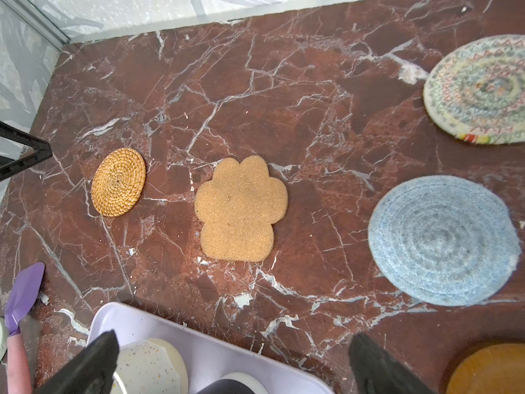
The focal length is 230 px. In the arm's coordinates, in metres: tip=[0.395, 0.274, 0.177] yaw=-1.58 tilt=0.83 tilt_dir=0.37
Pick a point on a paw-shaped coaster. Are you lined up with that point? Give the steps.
Paw-shaped coaster: at (242, 199)
Going straight down, the gripper lands at: (288, 306)
Gap right in the picture ≈ -0.045 m
Gap up in the picture ≈ 0.112 m
Picture right, in the arm's axes = (cos(yaw), sin(yaw)) = (cos(-1.58), sin(-1.58)) = (-0.009, -1.000)
Picture up, in the arm's axes = (-sin(yaw), cos(yaw)) = (1.000, -0.009)
Move = gap right · picture right + gap up · picture up = -0.045 · (-0.009, -1.000) + 0.112 · (1.000, -0.009) = (0.112, 0.044) m
Target = tip + move = (0.395, 0.274) + (0.112, 0.044) = (0.507, 0.318) m
Length of the move = √(0.112² + 0.044²) = 0.120 m
Lined up (within 0.02 m)? 0.120 ≥ 0.02, so no
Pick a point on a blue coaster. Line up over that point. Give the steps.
Blue coaster: at (443, 238)
Going straight down, the gripper lands at: (288, 306)
Gap right in the picture ≈ 0.139 m
Gap up in the picture ≈ 0.056 m
Picture right, in the arm's axes = (cos(yaw), sin(yaw)) = (cos(-1.58), sin(-1.58)) = (-0.009, -1.000)
Picture up, in the arm's axes = (-sin(yaw), cos(yaw)) = (1.000, -0.009)
Move = gap right · picture right + gap up · picture up = 0.139 · (-0.009, -1.000) + 0.056 · (1.000, -0.009) = (0.055, -0.140) m
Target = tip + move = (0.395, 0.274) + (0.055, -0.140) = (0.450, 0.134) m
Length of the move = √(0.055² + (-0.140)²) = 0.150 m
Lined up already (within 0.02 m)? 0.150 ≥ 0.02, so no
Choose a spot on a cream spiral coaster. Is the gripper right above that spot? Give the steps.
Cream spiral coaster: at (117, 185)
Going straight down, the gripper lands at: (288, 306)
Gap right in the picture ≈ -0.247 m
Gap up in the picture ≈ 0.159 m
Picture right, in the arm's axes = (cos(yaw), sin(yaw)) = (cos(-1.58), sin(-1.58)) = (-0.009, -1.000)
Picture up, in the arm's axes = (-sin(yaw), cos(yaw)) = (1.000, -0.009)
Move = gap right · picture right + gap up · picture up = -0.247 · (-0.009, -1.000) + 0.159 · (1.000, -0.009) = (0.161, 0.246) m
Target = tip + move = (0.395, 0.274) + (0.161, 0.246) = (0.556, 0.520) m
Length of the move = √(0.161² + 0.246²) = 0.294 m
Lined up (within 0.02 m)? 0.294 ≥ 0.02, so no
